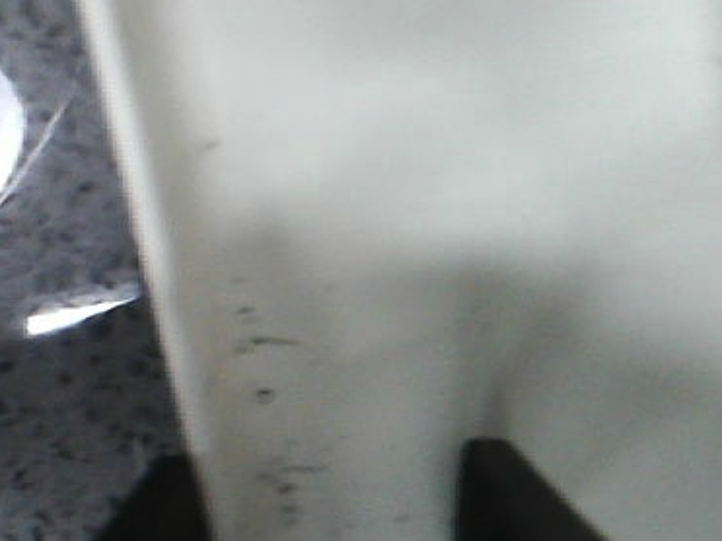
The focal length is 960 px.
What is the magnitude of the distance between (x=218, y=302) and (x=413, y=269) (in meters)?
0.025

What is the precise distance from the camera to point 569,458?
0.128 metres

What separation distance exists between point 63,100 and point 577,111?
0.202ft

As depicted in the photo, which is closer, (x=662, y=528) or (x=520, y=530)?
(x=520, y=530)

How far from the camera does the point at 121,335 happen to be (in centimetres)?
12.1

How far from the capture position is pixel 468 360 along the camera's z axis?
0.124m

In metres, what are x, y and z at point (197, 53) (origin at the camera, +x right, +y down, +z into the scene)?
(-0.019, -0.026, 0.113)

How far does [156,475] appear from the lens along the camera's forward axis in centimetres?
10.3

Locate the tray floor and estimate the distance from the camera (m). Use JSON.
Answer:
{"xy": [506, 137], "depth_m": 0.117}

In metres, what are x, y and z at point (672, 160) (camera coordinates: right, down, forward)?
(0.038, -0.013, 0.118)

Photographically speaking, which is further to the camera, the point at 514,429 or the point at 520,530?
the point at 514,429

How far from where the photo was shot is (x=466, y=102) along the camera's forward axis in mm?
115

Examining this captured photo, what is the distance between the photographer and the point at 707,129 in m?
0.117

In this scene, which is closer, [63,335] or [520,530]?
[520,530]

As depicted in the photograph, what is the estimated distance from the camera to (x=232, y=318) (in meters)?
0.120

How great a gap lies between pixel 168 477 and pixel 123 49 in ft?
0.163

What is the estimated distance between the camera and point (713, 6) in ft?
0.373

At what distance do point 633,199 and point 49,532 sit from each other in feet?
0.287
